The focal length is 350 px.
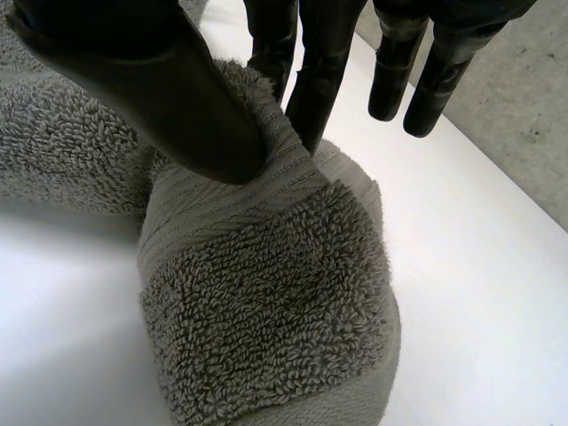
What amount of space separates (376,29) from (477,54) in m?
0.209

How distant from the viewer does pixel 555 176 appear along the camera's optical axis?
565 millimetres

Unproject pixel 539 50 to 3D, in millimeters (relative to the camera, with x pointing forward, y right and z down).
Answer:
(547, 408, -253)

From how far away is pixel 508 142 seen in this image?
60.0cm

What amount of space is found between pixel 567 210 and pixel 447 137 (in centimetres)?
22.5

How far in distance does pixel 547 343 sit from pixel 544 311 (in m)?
0.044

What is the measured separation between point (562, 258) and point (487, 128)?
0.261 meters

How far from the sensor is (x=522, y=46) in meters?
0.561

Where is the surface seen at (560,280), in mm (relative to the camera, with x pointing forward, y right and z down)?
(412, 333, 83)

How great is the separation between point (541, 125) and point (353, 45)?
0.354 m

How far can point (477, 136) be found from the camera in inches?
24.86

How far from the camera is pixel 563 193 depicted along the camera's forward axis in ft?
1.846

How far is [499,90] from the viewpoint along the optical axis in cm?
59.5

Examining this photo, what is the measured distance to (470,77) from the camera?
62.0 cm

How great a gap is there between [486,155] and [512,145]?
0.042 meters

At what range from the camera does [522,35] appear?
558 mm

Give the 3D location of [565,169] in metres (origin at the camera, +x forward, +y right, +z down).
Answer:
(0.554, 0.456, -0.064)

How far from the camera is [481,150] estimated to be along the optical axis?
2.068 feet
